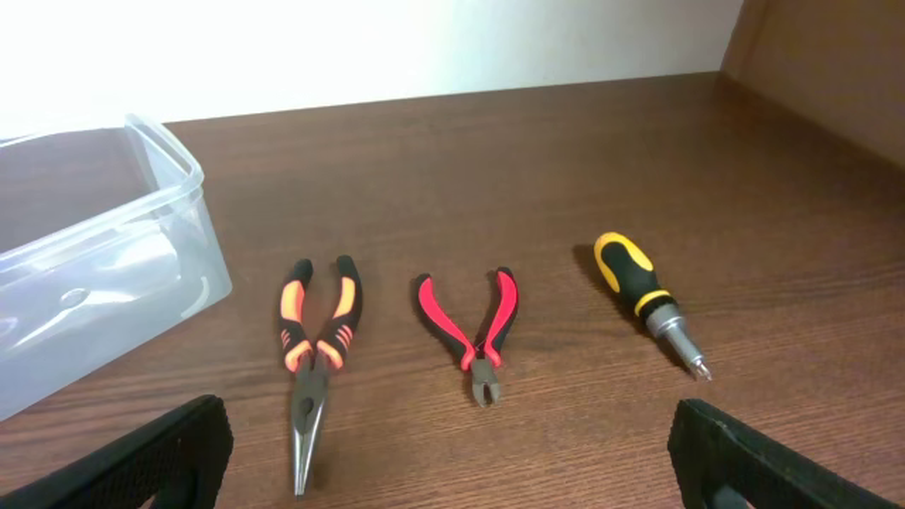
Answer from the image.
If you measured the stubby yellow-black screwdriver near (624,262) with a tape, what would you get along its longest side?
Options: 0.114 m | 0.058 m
0.114 m
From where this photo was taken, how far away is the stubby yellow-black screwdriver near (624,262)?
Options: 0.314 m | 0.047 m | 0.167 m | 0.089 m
0.314 m
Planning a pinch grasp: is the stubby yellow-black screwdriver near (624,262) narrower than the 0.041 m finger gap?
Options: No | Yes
Yes
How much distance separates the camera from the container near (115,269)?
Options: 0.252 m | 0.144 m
0.252 m
